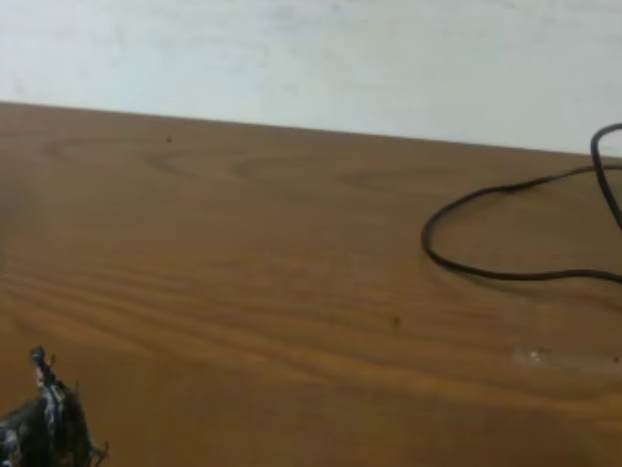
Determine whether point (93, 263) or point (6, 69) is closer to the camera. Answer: point (93, 263)
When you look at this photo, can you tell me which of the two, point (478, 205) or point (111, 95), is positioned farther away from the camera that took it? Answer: point (111, 95)
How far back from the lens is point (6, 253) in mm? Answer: 464 millimetres
